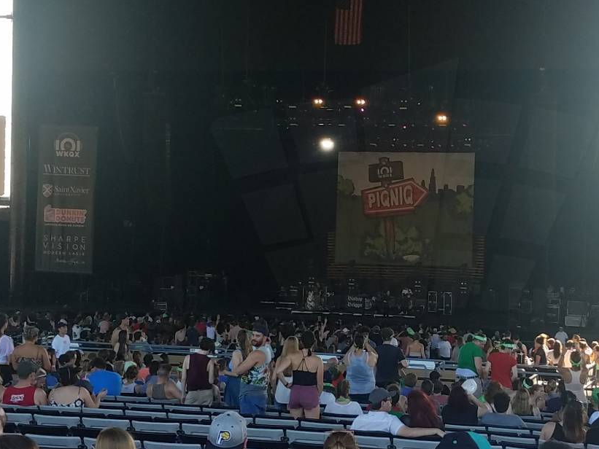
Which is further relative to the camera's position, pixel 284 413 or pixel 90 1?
pixel 90 1

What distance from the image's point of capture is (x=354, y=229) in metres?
30.7

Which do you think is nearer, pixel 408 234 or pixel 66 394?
pixel 66 394

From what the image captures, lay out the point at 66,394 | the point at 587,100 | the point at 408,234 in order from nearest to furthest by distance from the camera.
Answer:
the point at 66,394, the point at 587,100, the point at 408,234

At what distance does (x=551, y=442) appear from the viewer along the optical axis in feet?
18.6

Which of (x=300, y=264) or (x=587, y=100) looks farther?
(x=300, y=264)

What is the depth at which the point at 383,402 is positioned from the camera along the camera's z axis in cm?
1047

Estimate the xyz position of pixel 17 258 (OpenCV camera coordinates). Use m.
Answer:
(-6.84, 0.81, 29.16)

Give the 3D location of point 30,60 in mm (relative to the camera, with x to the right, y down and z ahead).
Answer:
(-6500, -3999, 28808)

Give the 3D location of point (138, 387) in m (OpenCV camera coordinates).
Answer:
(-1.75, 1.78, 13.00)

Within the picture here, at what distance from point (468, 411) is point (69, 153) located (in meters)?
19.7

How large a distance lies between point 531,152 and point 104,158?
1028 centimetres

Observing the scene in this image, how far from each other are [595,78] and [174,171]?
34.6ft

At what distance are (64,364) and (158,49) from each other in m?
16.6

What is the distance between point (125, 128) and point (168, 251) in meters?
3.23

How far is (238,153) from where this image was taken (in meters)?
29.2

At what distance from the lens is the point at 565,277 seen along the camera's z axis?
27.1m

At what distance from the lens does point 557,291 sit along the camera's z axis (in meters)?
27.1

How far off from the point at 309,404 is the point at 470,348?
605cm

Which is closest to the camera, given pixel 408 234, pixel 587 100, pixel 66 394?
pixel 66 394

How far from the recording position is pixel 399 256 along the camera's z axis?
3033 centimetres

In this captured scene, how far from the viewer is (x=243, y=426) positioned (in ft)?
16.6

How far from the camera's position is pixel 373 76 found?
26.6 m
